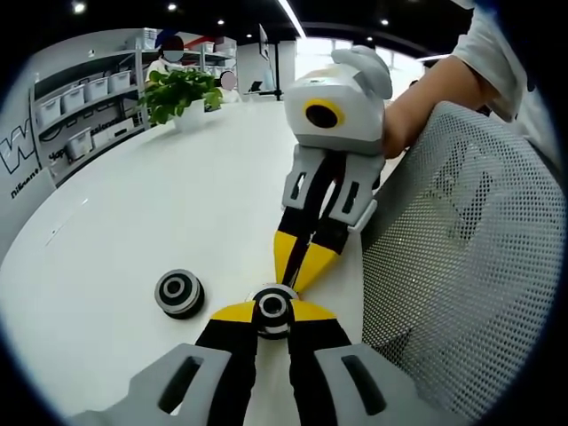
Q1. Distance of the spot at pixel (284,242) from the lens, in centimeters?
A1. 15.1 centimeters.

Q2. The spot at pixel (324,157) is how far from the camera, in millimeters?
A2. It's 157 millimeters away.

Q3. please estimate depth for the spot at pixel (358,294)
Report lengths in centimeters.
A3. I'd estimate 14.6 centimeters.

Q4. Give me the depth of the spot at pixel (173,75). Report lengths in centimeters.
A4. Estimated at 48.8 centimeters.

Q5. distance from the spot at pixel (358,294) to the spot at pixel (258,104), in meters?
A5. Looks like 1.535 meters.

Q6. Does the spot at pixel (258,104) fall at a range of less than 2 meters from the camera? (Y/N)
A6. Y

